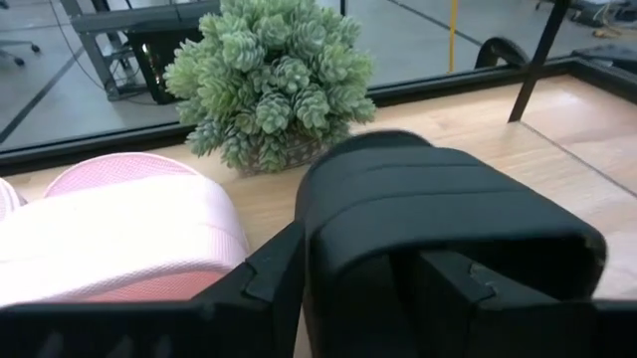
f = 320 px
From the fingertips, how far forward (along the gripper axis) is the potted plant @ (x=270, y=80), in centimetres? About 10.9 centimetres.
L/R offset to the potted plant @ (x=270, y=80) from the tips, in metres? It's 0.042 metres left.
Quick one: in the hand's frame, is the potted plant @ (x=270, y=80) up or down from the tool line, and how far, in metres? Go 0.047 metres up.
